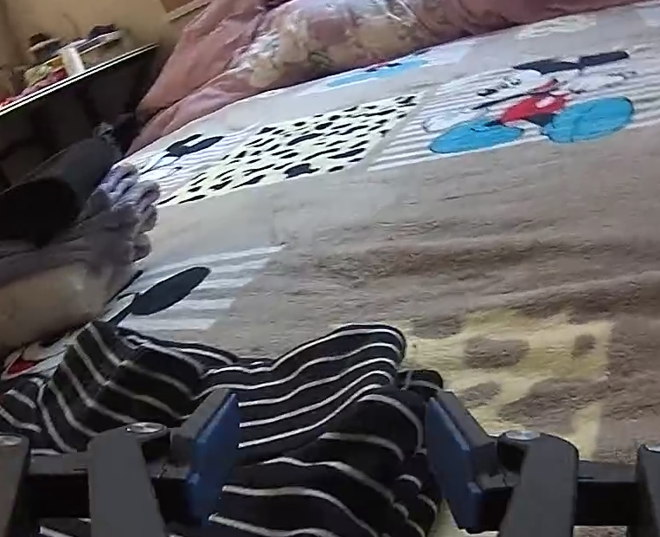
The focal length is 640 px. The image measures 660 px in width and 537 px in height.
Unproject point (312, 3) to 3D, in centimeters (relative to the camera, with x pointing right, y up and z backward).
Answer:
(-3.9, 58.4, -134.5)

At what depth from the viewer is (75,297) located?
17.59 inches

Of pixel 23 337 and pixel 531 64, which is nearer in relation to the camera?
pixel 23 337

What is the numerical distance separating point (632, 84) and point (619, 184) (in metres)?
0.249

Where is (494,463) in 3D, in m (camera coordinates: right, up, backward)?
(0.025, -0.030, -0.093)

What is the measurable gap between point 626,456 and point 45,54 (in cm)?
227.0

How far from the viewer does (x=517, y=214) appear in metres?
0.378

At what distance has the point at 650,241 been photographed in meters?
0.297

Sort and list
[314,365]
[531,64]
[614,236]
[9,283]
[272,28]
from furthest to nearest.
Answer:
[272,28], [531,64], [9,283], [614,236], [314,365]

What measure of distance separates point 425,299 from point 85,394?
178 mm

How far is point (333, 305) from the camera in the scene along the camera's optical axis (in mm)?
352

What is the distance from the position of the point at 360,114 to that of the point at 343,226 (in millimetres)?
417

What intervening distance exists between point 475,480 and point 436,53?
108.7 cm

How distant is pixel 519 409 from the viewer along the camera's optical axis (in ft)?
0.762

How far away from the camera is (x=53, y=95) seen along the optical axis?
160.4cm

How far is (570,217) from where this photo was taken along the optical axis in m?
0.351

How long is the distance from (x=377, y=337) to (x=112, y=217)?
0.988 ft

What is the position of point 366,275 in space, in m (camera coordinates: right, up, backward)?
(0.021, -0.004, -0.371)

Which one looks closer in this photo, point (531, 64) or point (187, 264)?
point (187, 264)

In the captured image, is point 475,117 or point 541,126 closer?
point 541,126

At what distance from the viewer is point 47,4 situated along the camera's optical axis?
2.020 metres

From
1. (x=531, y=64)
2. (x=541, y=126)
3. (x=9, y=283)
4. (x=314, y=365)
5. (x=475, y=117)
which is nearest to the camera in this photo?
(x=314, y=365)

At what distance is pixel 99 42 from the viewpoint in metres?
1.827
